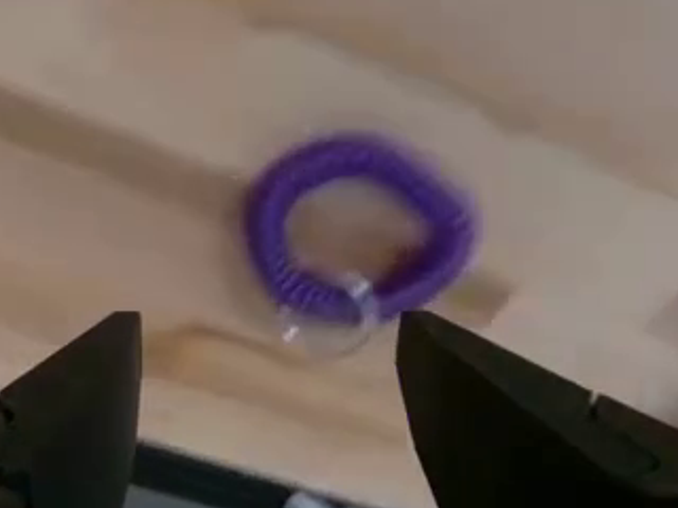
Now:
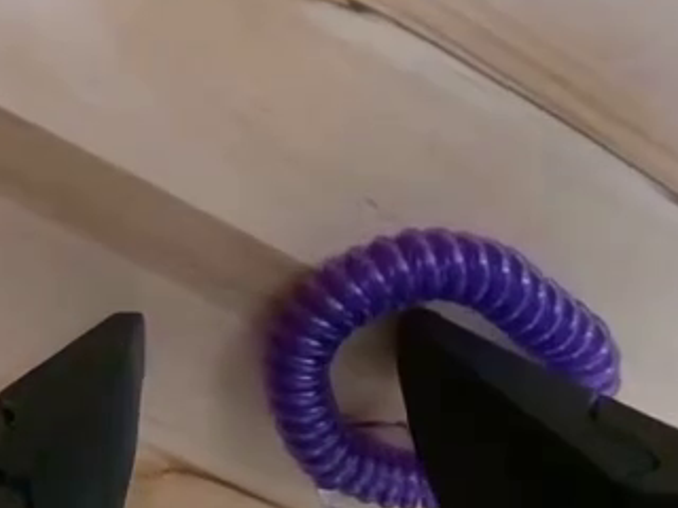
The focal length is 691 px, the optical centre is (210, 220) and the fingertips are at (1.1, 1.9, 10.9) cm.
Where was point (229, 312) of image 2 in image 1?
[210, 210]
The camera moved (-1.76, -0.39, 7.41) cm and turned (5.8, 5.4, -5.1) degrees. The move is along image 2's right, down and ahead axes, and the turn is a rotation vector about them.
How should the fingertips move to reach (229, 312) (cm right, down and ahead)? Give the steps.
In image 1: (210, 210)
Lens distortion: small
With the camera's turn undone = (210, 210) rotated by (-5.8, -5.4, 5.1) degrees = (142, 277)
Shift in x = 142 - 229 = -87 px
Pixels from centre = 142 - 210 = -68 px
Depth = (focal length * move right - pixels from centre * move ahead) / shift = (691 * (-1.76) - (-68) * 7.41) / (-87) = (-1216.16 - (-503.88)) / (-87) = -712.28 / (-87) = 8.2 cm
Right of the camera = (x - centre x) * depth / focal length = (229 - 210) * 8.2 / 691 = 0.2 cm
Down from the camera = (y - centre y) * depth / focal length = (312 - 220) * 8.2 / 691 = 1.1 cm
From the fingertips = (right, down, depth) - fingertips = (0.2, 1.1, 8.2) - (1.1, 1.9, 10.9) = (-0.9, -0.8, -2.7) cm
Would closing now pinch that exact spot? maybe
